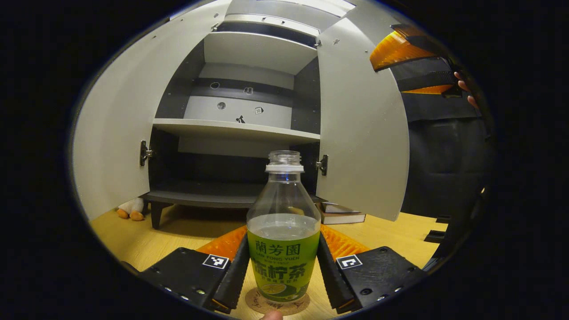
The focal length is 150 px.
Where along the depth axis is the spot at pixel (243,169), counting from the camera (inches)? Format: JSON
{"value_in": 22.4}
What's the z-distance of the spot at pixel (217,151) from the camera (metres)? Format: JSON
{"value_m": 0.522}
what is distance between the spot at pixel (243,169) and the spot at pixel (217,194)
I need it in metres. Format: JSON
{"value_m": 0.222}
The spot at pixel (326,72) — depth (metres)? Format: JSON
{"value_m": 0.364}
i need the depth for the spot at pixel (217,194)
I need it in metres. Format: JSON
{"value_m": 0.359}
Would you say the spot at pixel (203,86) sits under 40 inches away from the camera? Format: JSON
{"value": true}
